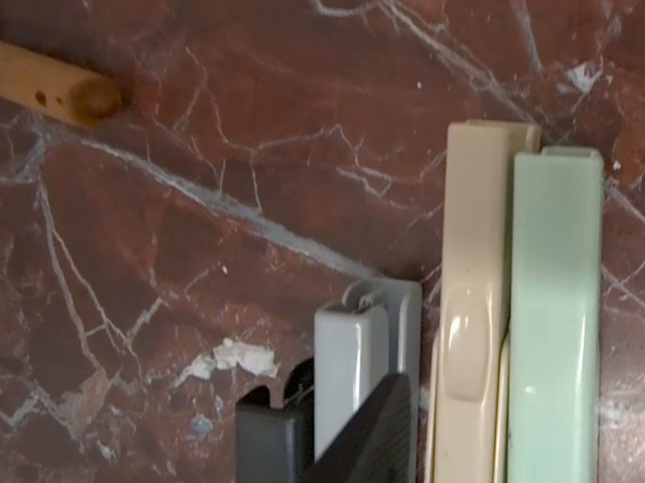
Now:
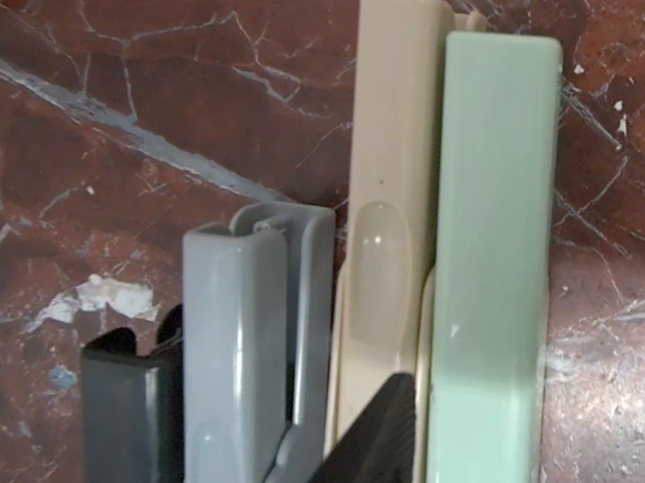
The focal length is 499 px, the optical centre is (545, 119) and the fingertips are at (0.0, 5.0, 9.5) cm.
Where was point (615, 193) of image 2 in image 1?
out of view
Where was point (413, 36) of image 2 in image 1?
[489, 158]
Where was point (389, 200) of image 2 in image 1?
[473, 286]
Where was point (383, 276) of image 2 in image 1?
[470, 347]
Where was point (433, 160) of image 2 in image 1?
[506, 253]
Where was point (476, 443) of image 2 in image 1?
out of view
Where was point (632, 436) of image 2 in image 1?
out of view
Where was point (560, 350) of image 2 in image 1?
[610, 401]
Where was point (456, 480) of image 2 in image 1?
out of view
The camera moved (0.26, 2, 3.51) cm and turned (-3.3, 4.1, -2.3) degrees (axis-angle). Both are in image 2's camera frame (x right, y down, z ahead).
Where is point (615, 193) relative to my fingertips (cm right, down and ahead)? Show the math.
Same point in image 1: out of view, so can't triangulate
Estimated depth ~ 14.9 cm
Right of the camera = (x - centre x) * depth / focal length = (615 - 545) * 14.9 / 499 = 2.1 cm
Down from the camera = (y - centre y) * depth / focal length = (193 - 119) * 14.9 / 499 = 2.2 cm
From the fingertips = (right, down, depth) - fingertips = (2.1, 2.2, 14.9) - (0.0, 5.0, 9.5) = (2.1, -2.8, 5.4) cm
If I closed now, would that point be between the fingertips? no
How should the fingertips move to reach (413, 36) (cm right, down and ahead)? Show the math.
Same point in image 1: (489, 158)
Lens distortion: small, but non-square pixels can throw off triangulation
Estimated depth ~ 11.7 cm
Right of the camera = (x - centre x) * depth / focal length = (413 - 545) * 11.7 / 499 = -3.1 cm
Down from the camera = (y - centre y) * depth / focal length = (36 - 119) * 11.7 / 499 = -1.9 cm
From the fingertips = (right, down, depth) - fingertips = (-3.1, -1.9, 11.7) - (0.0, 5.0, 9.5) = (-3.1, -6.9, 2.2) cm
If I closed now, would that point be between the fingertips? no
